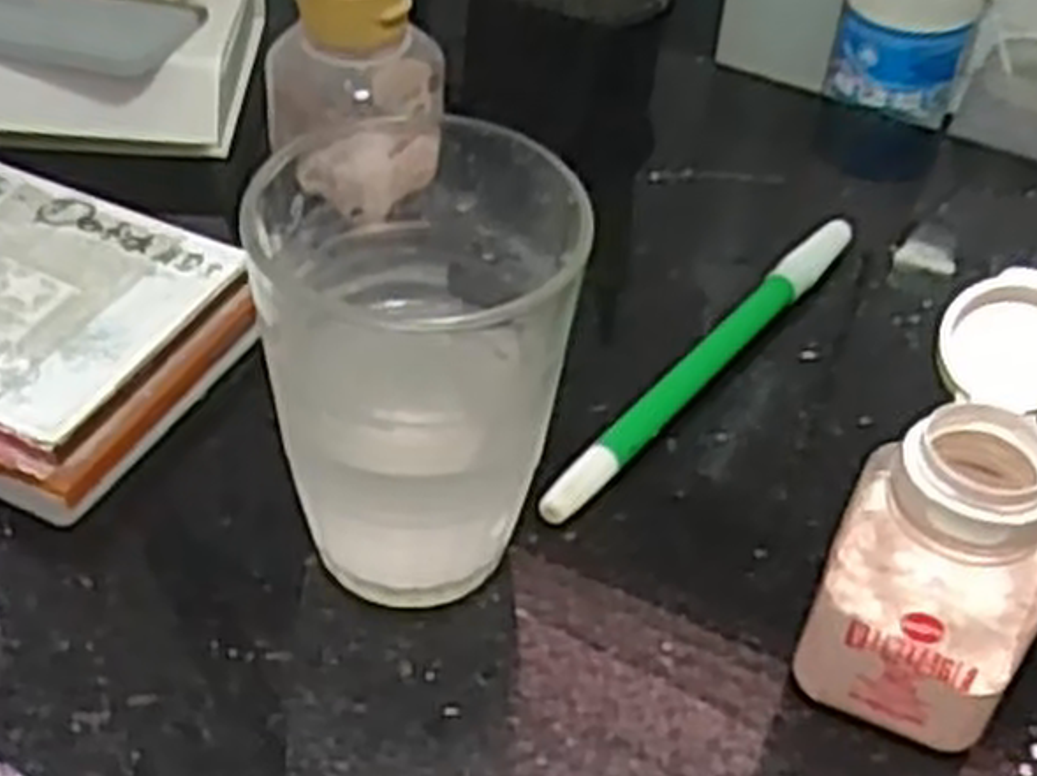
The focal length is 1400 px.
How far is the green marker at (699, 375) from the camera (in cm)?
37.3
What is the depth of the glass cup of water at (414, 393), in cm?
31.0
